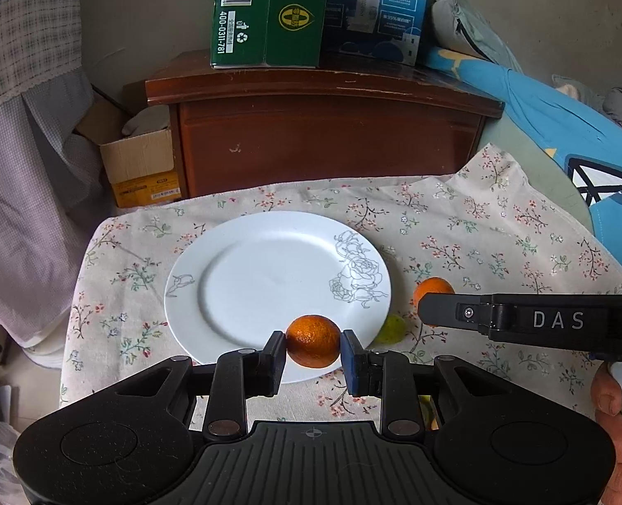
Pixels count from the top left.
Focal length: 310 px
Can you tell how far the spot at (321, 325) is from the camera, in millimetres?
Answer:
149 millimetres from the camera.
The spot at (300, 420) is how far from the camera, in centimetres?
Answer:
It's about 20.0 centimetres away.
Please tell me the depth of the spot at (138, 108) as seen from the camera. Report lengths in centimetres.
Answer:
Depth: 60.1 centimetres.
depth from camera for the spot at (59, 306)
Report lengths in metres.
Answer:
Somewhere near 0.412 metres.
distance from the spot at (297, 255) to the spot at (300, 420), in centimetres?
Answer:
They're about 16.9 centimetres apart.
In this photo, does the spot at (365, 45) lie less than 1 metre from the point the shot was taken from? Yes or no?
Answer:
Yes
